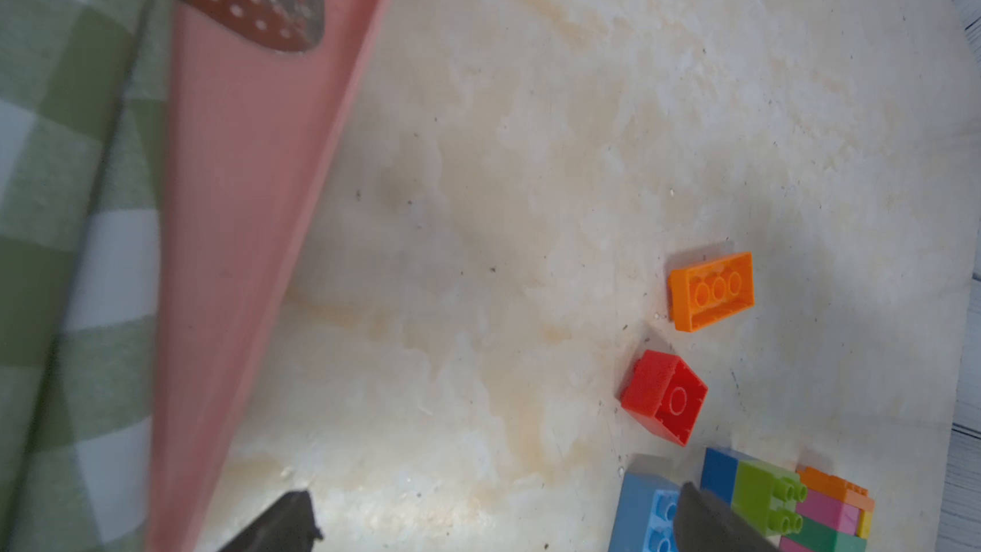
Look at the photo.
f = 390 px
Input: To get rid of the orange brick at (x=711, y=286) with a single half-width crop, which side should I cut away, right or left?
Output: right
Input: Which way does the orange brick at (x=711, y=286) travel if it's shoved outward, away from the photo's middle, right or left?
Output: right
